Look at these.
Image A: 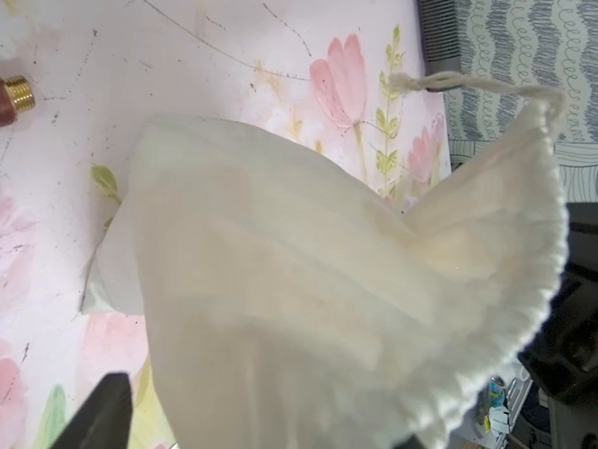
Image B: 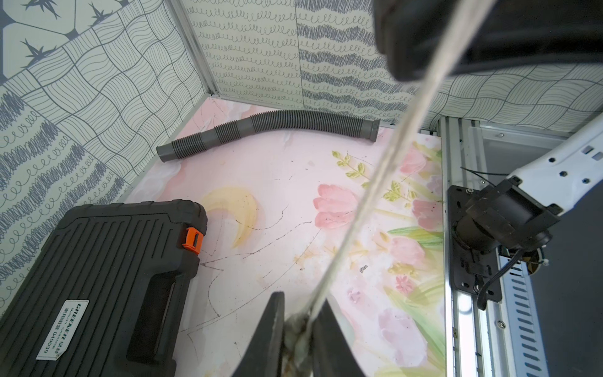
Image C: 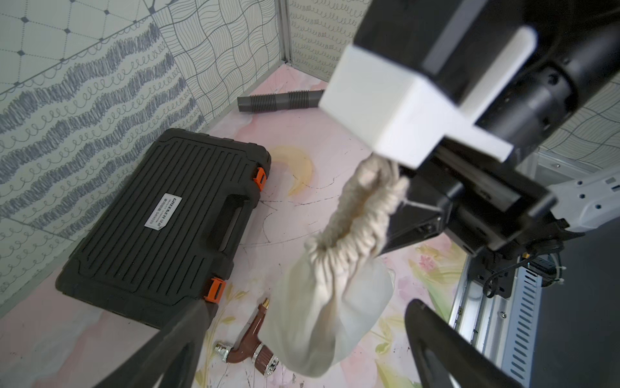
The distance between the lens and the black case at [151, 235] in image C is 40.7 cm.
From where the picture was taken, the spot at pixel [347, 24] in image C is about 63.3 cm away.
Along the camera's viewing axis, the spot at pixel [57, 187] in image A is 26.5 cm out.
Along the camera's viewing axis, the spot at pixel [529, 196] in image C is 9.5 cm out.
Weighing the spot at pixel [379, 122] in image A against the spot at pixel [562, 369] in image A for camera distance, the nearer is the spot at pixel [562, 369] in image A.
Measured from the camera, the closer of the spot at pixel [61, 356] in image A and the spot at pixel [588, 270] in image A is the spot at pixel [588, 270] in image A.
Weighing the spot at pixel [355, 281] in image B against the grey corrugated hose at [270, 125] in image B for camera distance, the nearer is the spot at pixel [355, 281] in image B.
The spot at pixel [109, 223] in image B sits 39.7 cm from the camera.
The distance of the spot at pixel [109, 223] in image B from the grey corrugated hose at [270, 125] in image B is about 39.8 cm.
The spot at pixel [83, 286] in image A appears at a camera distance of 29.1 cm.
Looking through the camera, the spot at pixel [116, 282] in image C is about 36.6 cm away.
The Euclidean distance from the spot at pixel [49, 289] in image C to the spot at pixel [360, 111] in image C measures 68.3 cm.
